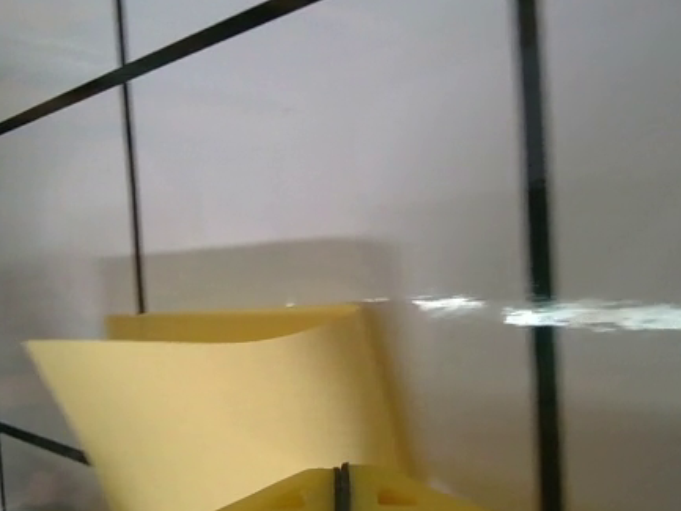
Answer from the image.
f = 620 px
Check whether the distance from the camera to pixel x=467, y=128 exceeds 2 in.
Yes

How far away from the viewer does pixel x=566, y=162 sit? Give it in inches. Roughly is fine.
3 in

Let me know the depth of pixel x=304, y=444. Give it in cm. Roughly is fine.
11 cm

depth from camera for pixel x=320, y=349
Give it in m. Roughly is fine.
0.11 m

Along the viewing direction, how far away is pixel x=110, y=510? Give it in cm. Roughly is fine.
17 cm

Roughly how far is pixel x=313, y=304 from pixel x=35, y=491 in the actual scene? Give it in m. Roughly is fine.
0.14 m

